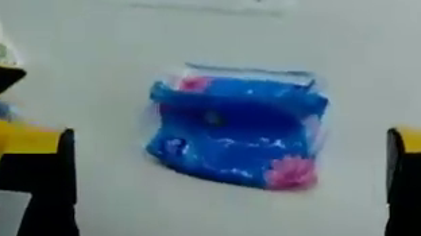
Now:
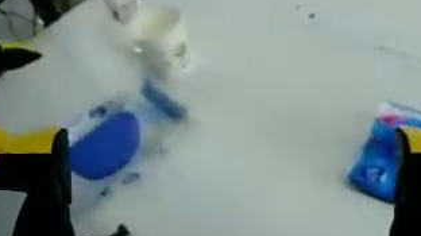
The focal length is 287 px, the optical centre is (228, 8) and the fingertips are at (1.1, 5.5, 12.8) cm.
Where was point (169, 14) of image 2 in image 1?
out of view
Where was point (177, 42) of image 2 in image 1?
out of view
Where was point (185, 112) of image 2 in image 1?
[7, 109]
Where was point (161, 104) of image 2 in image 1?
out of view
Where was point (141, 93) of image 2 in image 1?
out of view
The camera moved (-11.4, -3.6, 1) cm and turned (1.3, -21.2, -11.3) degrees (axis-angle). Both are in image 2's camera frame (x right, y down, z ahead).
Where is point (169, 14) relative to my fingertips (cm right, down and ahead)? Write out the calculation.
In image 1: out of view, so can't triangulate
Depth ≈ 36.4 cm
Right of the camera = (x - centre x) × depth / focal length = (169 - 228) × 36.4 / 287 = -7.5 cm
Down from the camera = (y - centre y) × depth / focal length = (14 - 8) × 36.4 / 287 = 0.8 cm
From the fingertips = (right, down, depth) - fingertips = (-7.5, 0.8, 36.4) - (1.1, 5.5, 12.8) = (-8.6, -4.7, 23.6) cm
Is that point where the fingertips would close? no
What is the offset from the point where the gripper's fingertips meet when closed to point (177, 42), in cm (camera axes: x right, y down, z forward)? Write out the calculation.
In image 1: out of view, so can't triangulate
Depth ≈ 34.0 cm
Right of the camera = (x - centre x) × depth / focal length = (177 - 228) × 34.0 / 287 = -6.0 cm
Down from the camera = (y - centre y) × depth / focal length = (42 - 8) × 34.0 / 287 = 4.0 cm
From the fingertips = (right, down, depth) - fingertips = (-6.0, 4.0, 34.0) - (1.1, 5.5, 12.8) = (-7.1, -1.5, 21.2) cm
Is that point where the fingertips would close? no
